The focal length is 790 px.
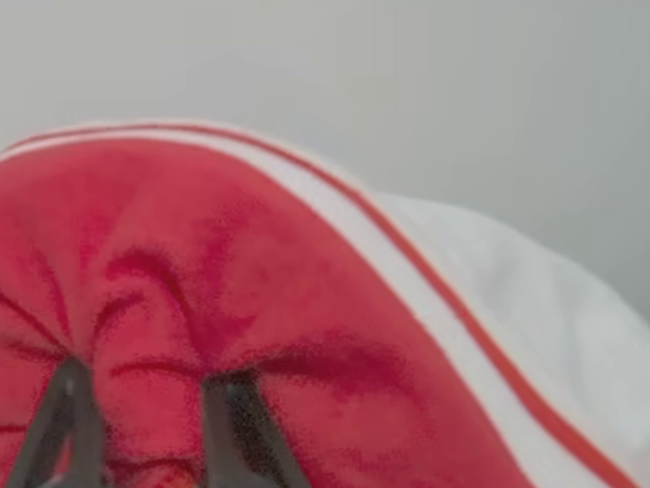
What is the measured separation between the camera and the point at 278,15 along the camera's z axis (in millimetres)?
492

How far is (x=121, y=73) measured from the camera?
0.470m

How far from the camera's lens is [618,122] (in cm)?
62.4

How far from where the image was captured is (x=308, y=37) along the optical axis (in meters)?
0.505

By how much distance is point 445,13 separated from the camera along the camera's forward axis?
1.749ft

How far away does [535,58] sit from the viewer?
0.573 meters

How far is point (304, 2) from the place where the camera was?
0.494 meters

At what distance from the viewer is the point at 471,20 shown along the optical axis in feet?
1.778
